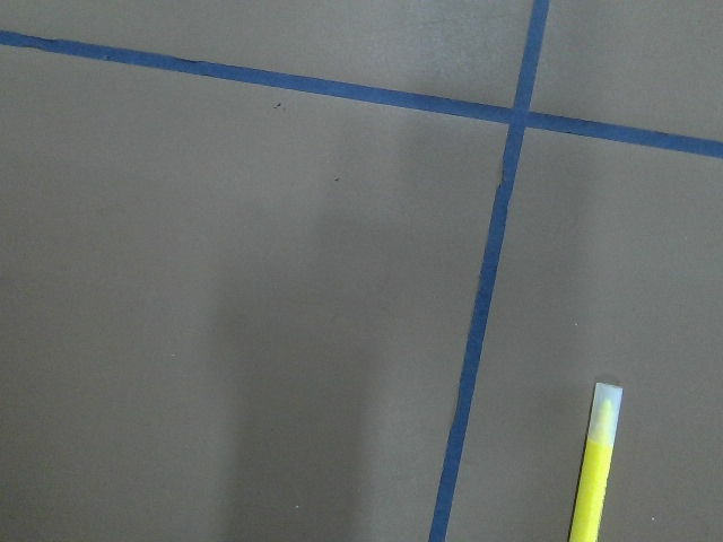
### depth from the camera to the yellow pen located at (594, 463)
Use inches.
around 12.9 inches

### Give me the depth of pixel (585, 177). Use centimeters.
around 33.4 centimeters

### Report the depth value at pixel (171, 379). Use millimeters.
around 356 millimeters

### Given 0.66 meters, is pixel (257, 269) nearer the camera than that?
yes

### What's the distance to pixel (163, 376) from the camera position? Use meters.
around 0.356 meters

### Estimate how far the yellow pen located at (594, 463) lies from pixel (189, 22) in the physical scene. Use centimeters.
around 39.7 centimeters

